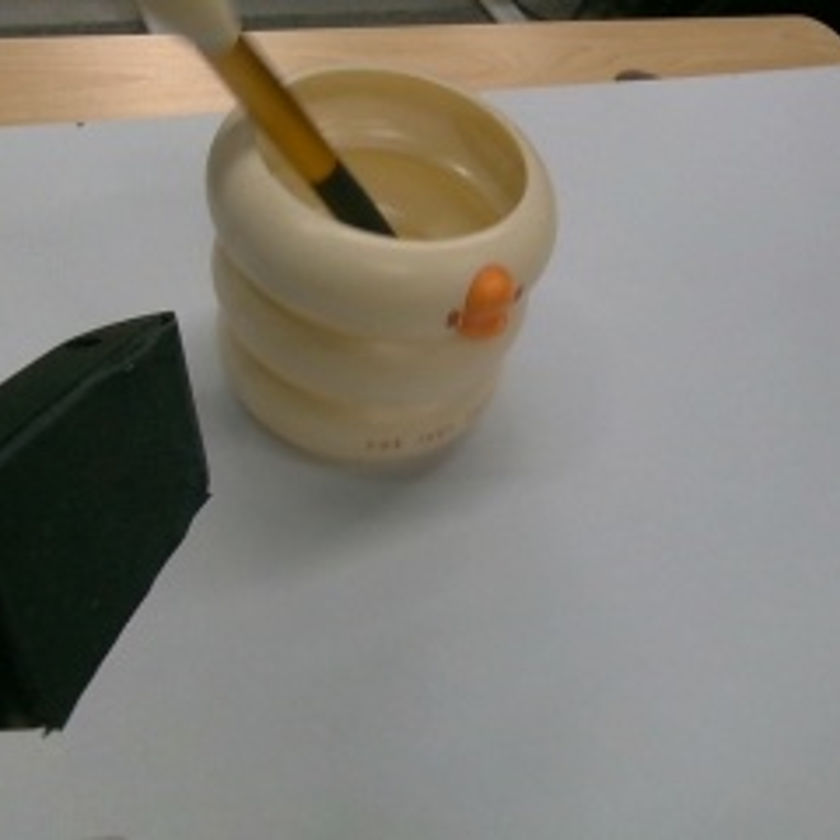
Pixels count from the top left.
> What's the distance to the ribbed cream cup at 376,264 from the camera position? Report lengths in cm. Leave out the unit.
19.2
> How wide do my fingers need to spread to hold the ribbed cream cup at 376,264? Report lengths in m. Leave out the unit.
0.094
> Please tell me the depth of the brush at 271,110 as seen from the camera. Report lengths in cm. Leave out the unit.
17.4
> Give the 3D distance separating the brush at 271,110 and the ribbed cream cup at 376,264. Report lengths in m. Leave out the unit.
0.042
